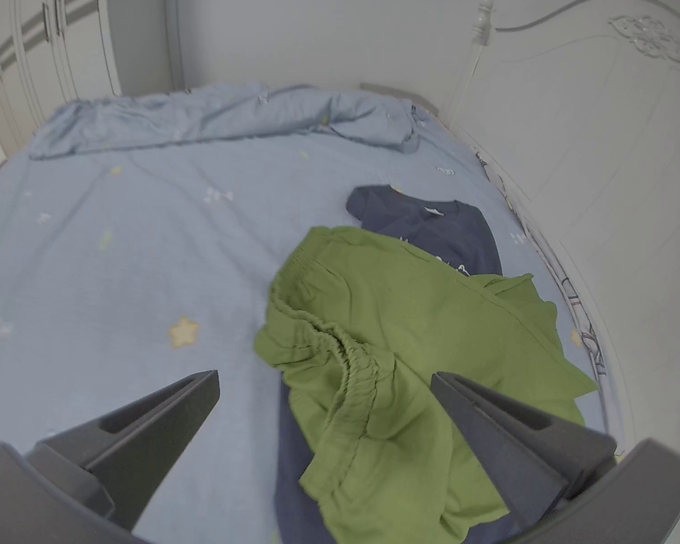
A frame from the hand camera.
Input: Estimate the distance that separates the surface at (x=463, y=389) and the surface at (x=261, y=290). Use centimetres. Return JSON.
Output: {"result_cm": 23.2}
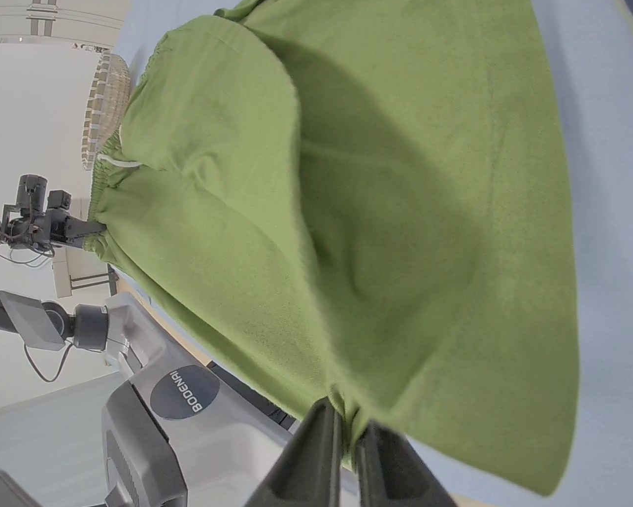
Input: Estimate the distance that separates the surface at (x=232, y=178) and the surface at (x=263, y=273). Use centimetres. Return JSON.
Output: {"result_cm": 5.8}
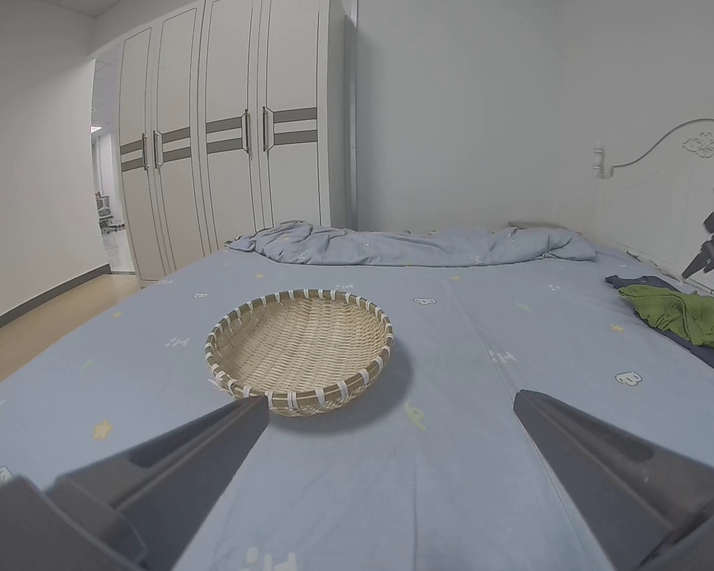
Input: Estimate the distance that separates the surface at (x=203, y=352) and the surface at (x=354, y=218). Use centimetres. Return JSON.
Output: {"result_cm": 157.9}
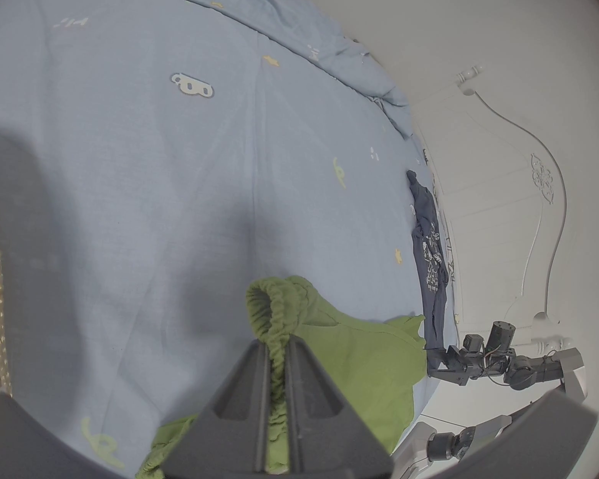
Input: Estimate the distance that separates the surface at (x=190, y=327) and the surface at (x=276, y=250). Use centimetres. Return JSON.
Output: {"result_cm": 10.7}
